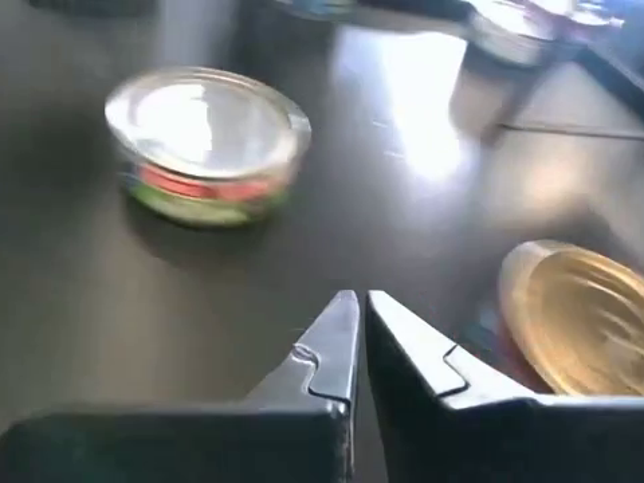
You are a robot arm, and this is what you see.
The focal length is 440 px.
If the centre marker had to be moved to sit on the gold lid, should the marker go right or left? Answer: Right
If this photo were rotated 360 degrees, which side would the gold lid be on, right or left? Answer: Right
